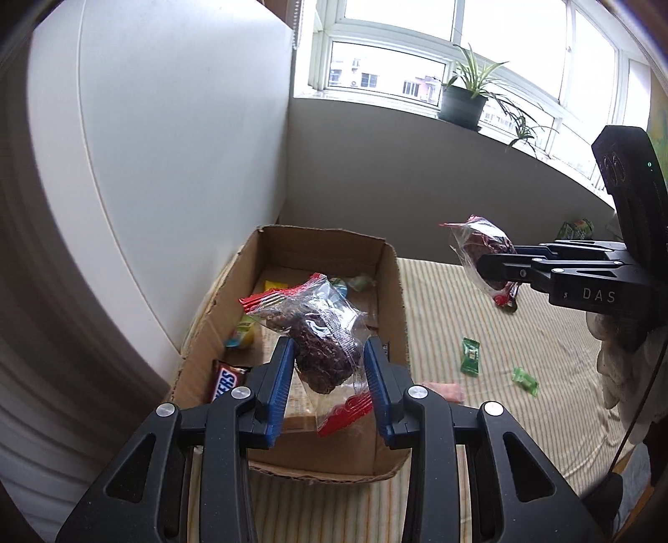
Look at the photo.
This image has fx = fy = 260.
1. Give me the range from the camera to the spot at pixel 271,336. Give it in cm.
22.3
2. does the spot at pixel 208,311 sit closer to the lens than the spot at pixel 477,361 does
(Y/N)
Y
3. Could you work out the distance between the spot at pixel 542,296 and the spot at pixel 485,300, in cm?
16.1
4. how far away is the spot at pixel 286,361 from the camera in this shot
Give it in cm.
9.9
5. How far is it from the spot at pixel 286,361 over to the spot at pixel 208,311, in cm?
13.9
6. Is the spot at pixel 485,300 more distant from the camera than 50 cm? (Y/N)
N
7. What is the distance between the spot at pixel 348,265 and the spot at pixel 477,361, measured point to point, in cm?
20.5
